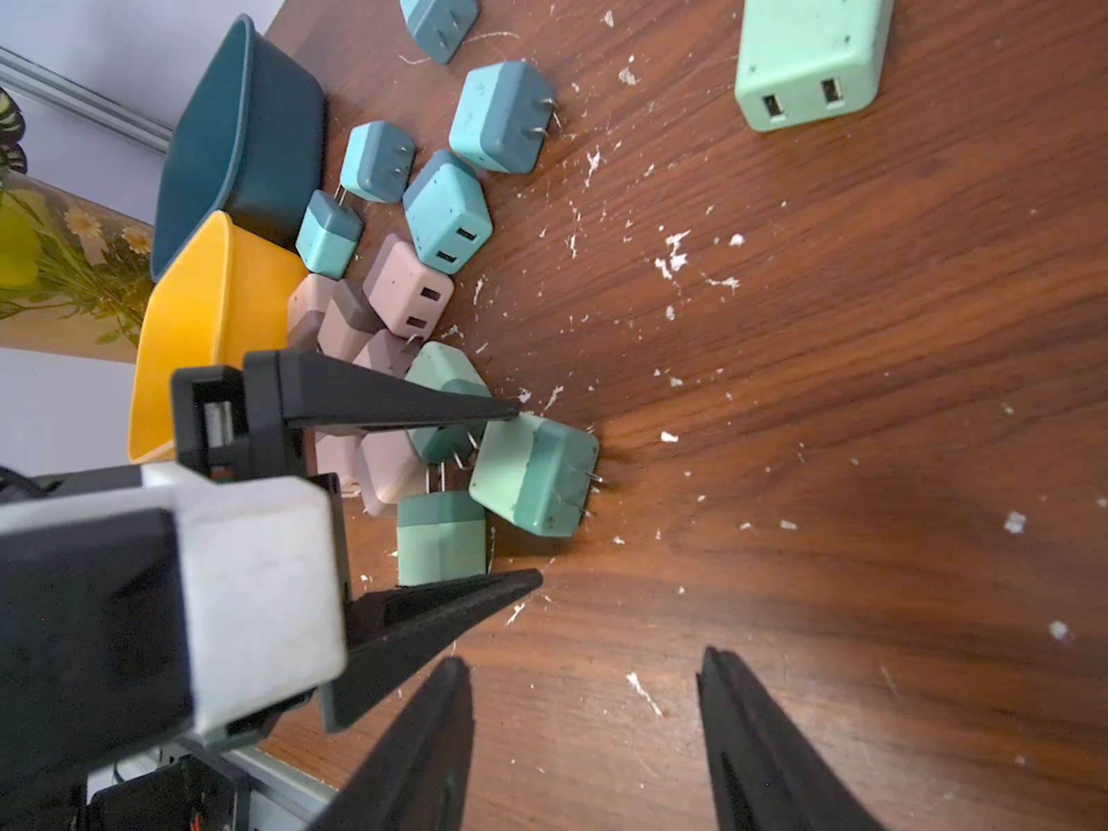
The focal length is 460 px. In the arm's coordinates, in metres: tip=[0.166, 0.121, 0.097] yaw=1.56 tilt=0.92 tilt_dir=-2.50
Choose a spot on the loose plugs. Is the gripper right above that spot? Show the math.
Loose plugs: pixel (445, 209)
Spot straight below the gripper: (726, 623)
Error right in the picture ≈ -0.128 m
Error up in the picture ≈ 0.186 m
Picture right, in the arm's axes = (cos(yaw), sin(yaw)) = (cos(1.56), sin(1.56)) = (0.011, 1.000)
Picture up, in the arm's axes = (-sin(yaw), cos(yaw)) = (-1.000, 0.011)
Move = error right × picture right + error up × picture up = -0.128 × (0.011, 1.000) + 0.186 × (-1.000, 0.011) = (-0.187, -0.126) m
Goal = tip + move = (0.166, 0.121) + (-0.187, -0.126) = (-0.021, -0.005) m
Length of the move = √((-0.187)² + (-0.126)²) = 0.225 m
Lined up (within 0.02 m)? 0.225 ≥ 0.02, so no
